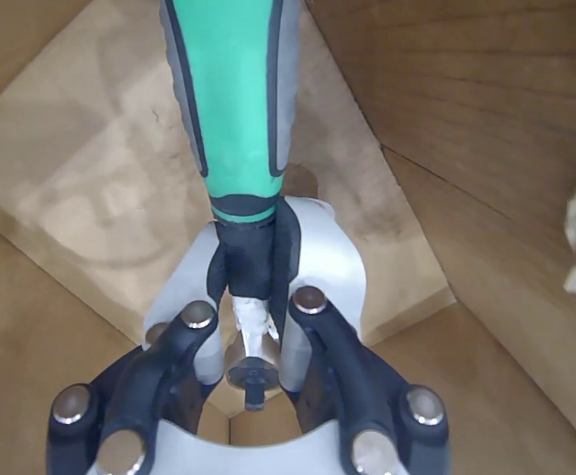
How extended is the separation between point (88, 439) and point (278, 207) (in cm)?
7.0

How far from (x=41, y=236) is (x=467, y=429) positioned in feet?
0.925

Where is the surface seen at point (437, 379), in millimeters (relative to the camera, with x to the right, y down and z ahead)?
(100, 97, 243)

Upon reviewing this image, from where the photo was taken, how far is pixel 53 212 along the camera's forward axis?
0.645 feet

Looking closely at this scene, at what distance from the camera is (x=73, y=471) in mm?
62

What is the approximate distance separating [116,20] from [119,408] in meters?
0.170

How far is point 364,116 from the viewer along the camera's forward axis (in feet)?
0.633

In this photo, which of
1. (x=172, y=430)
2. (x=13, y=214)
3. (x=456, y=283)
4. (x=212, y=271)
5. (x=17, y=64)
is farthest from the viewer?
(x=456, y=283)

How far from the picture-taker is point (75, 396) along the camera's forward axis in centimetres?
7.0

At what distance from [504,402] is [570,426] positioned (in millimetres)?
33

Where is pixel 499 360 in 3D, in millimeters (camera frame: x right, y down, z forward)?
(134, 80, 228)

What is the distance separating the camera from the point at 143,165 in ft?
0.627

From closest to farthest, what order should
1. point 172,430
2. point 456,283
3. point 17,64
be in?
point 172,430 → point 17,64 → point 456,283

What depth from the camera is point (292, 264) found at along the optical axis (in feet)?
0.319

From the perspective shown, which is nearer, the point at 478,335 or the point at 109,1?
the point at 109,1

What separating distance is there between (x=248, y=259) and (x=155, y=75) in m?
0.123

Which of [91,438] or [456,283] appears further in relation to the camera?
[456,283]

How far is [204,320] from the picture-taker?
8.3cm

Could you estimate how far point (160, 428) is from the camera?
0.065 meters

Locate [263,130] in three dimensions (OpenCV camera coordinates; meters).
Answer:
(-0.006, -0.024, 0.078)

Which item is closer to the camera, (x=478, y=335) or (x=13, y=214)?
(x=13, y=214)

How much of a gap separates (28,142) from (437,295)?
0.944 feet

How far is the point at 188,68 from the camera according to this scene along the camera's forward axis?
0.067m
